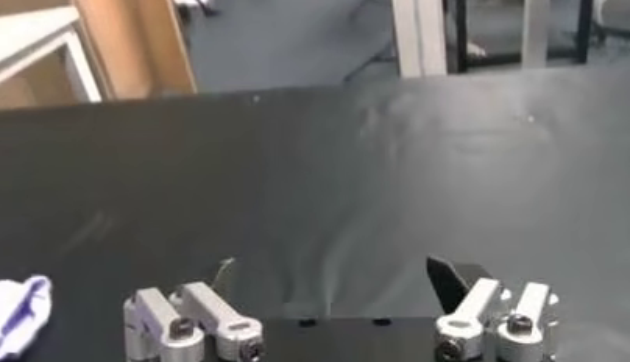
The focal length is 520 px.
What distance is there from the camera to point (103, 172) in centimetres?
49.9

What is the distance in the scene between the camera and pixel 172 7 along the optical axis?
2.12 m

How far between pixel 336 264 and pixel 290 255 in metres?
0.03

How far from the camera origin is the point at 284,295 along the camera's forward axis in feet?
1.08

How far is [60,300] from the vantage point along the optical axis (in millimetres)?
361

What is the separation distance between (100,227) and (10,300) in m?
0.10

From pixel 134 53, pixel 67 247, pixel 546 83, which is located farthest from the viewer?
pixel 134 53

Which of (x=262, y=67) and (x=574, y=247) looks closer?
(x=574, y=247)

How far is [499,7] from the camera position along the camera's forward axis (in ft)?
9.95

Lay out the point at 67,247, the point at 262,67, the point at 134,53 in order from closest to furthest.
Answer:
the point at 67,247
the point at 134,53
the point at 262,67

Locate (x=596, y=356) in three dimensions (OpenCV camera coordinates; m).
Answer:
(0.141, 0.087, 0.262)

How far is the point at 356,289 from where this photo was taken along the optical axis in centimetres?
32.4

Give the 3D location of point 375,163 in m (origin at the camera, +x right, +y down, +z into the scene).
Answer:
(0.050, -0.016, 0.434)

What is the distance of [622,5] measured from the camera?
2.31 m

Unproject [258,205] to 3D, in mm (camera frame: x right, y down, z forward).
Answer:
(-46, 19, 414)

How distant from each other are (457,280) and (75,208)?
0.37 meters

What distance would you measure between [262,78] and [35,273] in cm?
240.1

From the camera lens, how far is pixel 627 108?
1.431 ft

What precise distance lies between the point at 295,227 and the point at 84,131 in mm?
330

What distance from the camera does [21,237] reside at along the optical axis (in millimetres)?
430

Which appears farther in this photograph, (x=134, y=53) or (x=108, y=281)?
(x=134, y=53)

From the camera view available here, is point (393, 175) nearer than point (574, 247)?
No

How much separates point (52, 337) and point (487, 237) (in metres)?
0.29
